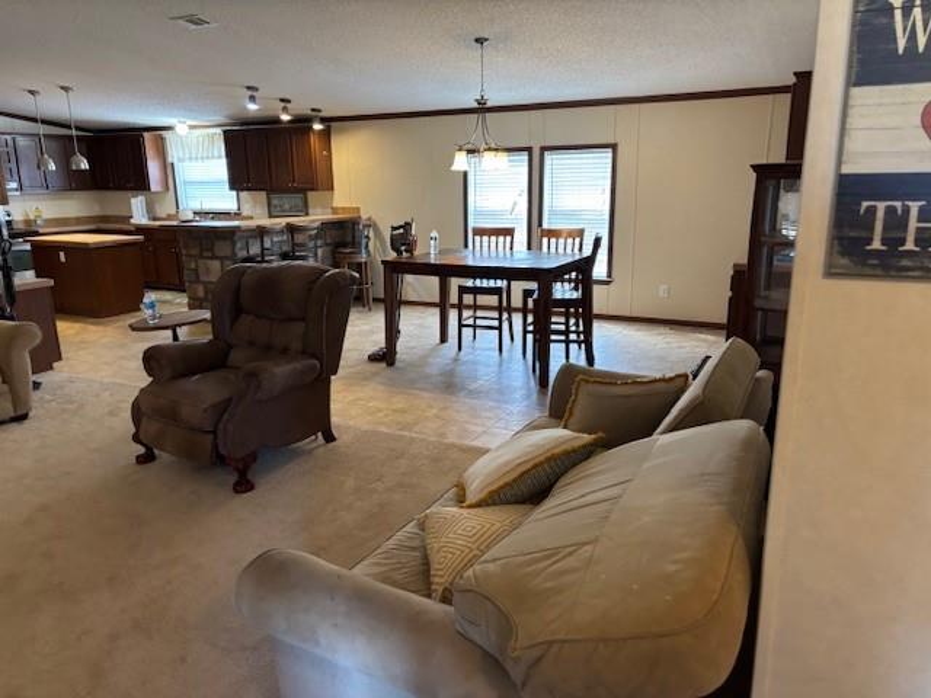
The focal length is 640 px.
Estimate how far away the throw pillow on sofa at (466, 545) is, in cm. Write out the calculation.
Edges: (526, 505), (438, 601)
Real size ~ 30.3 cm
Size in pixels = sqrt((526 - 438)**2 + (601 - 505)**2) = 130 px
Distance = focal length * real size / size in pixels = 640 * 30.3 / 130 = 149.2 cm
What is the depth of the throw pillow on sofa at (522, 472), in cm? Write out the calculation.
Edges: (462, 506), (588, 433)
Real size ~ 37.3 cm
Size in pixels = sqrt((588 - 462)**2 + (506 - 433)**2) = 146 px
Distance = focal length * real size / size in pixels = 640 * 37.3 / 146 = 163.5 cm
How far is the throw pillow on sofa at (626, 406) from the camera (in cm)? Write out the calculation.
Edges: (568, 400), (681, 397)
Real size ~ 35.1 cm
Size in pixels = sqrt((681 - 568)**2 + (400 - 397)**2) = 113 px
Distance = focal length * real size / size in pixels = 640 * 35.1 / 113 = 198.8 cm
